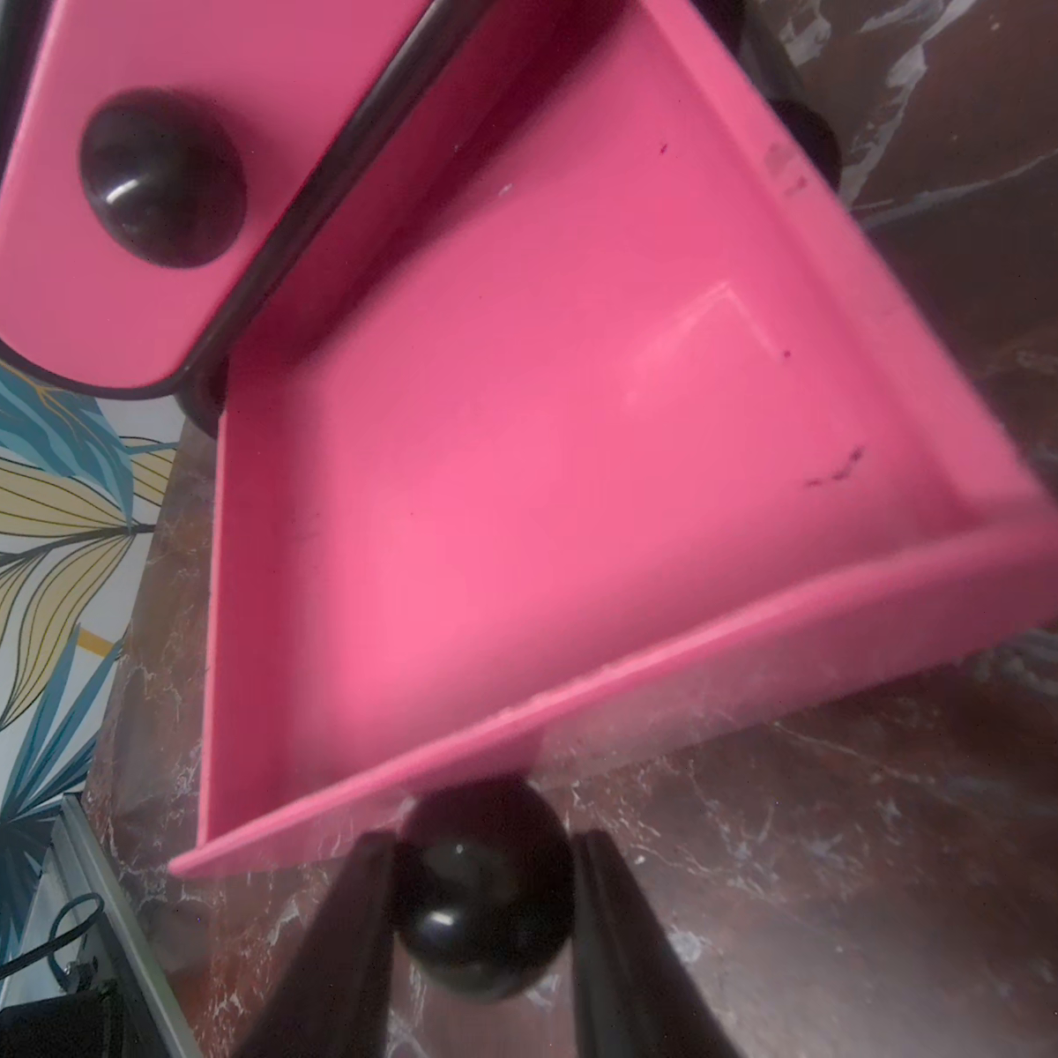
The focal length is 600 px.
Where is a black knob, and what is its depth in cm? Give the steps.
Position in the image: (160, 163)
Endpoints: (101, 222), (226, 135)
Size in the image = sqrt((226 - 101)^2 + (222 - 135)^2) = 152 px
Actual size ≈ 2.9 cm
Depth = focal length * actual size / size in the image = 600 * 2.9 / 152 = 11.4 cm
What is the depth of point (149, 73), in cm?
11.5
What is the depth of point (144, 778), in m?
0.475
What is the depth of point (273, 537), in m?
0.179
